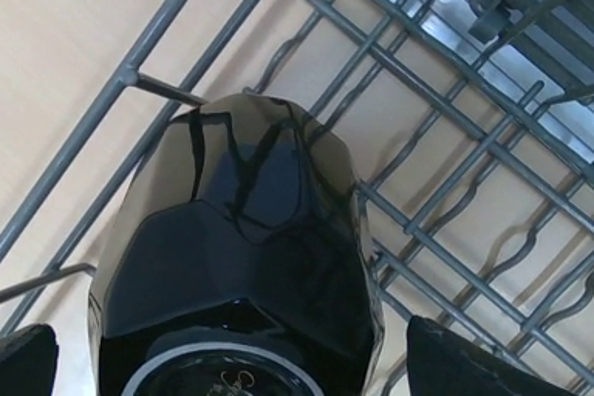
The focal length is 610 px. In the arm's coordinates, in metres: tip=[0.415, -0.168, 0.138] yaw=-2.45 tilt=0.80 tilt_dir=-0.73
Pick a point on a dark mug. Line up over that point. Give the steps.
Dark mug: at (235, 310)
Where the gripper would land: (229, 335)
Offset right in the image ≈ 0.006 m
Offset up in the image ≈ 0.011 m
Image right, in the arm's axes = (cos(yaw), sin(yaw)) = (cos(-2.45), sin(-2.45)) = (-0.770, -0.638)
Image up, in the arm's axes = (-sin(yaw), cos(yaw)) = (0.638, -0.770)
Move = offset right × image right + offset up × image up = 0.006 × (-0.770, -0.638) + 0.011 × (0.638, -0.770) = (0.002, -0.012) m
Target = tip + move = (0.415, -0.168) + (0.002, -0.012) = (0.417, -0.180) m
Length of the move = √(0.002² + (-0.012)²) = 0.012 m
Lined up before moving (within 0.02 m)? 0.012 < 0.02, so yes
